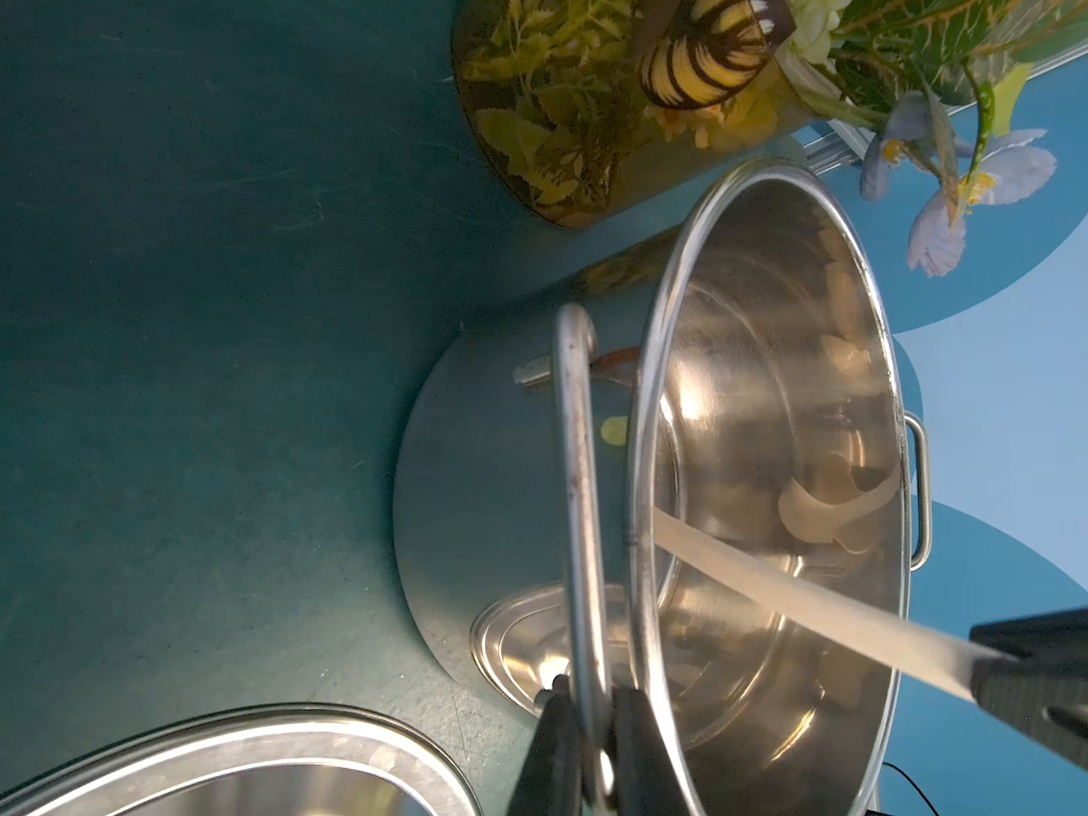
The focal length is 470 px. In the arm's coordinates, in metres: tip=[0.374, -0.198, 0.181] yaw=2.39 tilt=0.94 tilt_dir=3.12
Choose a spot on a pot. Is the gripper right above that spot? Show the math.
Pot: pixel (487, 489)
Spot straight below the gripper: (605, 677)
Offset right in the image ≈ 0.022 m (measured parallel to the ground, though from here the point appears left of the landing spot)
Offset up in the image ≈ 0.032 m
Image right, in the arm's axes = (cos(yaw), sin(yaw)) = (cos(2.39), sin(2.39)) = (-0.731, 0.683)
Image up, in the arm's axes = (-sin(yaw), cos(yaw)) = (-0.683, -0.731)
Move = offset right × image right + offset up × image up = 0.022 × (-0.731, 0.683) + 0.032 × (-0.683, -0.731) = (-0.038, -0.008) m
Target = tip + move = (0.374, -0.198) + (-0.038, -0.008) = (0.336, -0.206) m
Distance to move = √((-0.038)² + (-0.008)²) = 0.039 m
Lined up (within 0.02 m)? 0.039 ≥ 0.02, so no
